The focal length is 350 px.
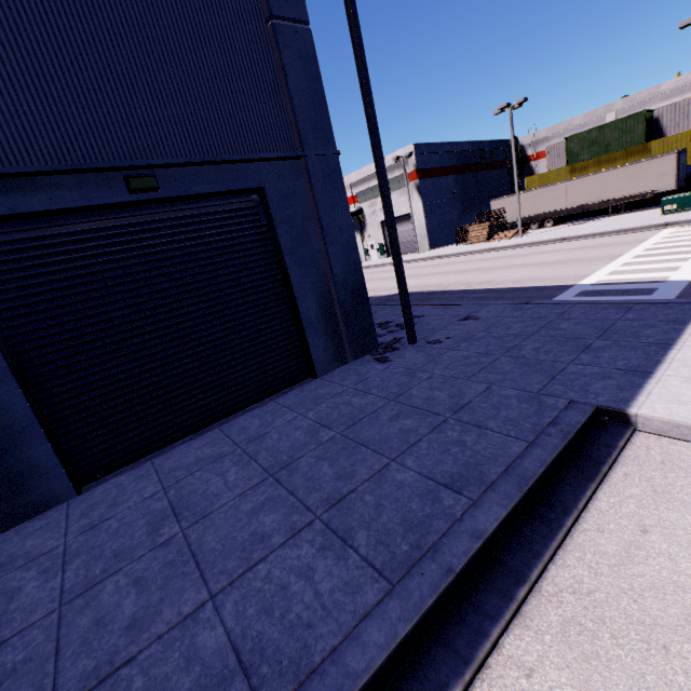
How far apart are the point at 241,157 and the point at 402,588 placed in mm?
7292

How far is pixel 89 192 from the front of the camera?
5562mm

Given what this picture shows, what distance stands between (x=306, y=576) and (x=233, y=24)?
9.20m

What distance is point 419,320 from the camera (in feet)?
36.9

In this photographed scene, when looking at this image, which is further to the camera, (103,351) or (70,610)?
(103,351)

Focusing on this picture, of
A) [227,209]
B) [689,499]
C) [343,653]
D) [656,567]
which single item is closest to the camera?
[343,653]

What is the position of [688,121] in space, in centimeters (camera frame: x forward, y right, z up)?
(2992, 2969, 1940)

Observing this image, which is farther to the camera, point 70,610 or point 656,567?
point 70,610

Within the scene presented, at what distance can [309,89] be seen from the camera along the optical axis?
749 centimetres

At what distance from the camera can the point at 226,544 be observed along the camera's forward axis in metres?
3.92

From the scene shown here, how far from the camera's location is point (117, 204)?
5887mm

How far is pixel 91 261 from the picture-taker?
19.4 feet

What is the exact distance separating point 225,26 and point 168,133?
97.2 inches

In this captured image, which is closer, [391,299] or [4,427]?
[4,427]

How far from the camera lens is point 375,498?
407cm

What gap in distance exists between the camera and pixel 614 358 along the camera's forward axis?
5895mm

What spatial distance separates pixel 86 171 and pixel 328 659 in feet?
23.1

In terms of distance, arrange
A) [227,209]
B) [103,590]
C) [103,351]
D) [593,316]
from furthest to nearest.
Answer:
1. [593,316]
2. [227,209]
3. [103,351]
4. [103,590]

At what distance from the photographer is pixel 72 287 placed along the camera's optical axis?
19.1 ft

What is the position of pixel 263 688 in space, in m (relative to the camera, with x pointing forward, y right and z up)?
(2.51, -0.59, -2.49)

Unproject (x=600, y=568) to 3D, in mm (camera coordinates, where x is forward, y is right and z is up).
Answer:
(3012, 2226, -1943)

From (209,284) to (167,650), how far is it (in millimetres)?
5841

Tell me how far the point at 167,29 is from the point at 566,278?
45.6ft
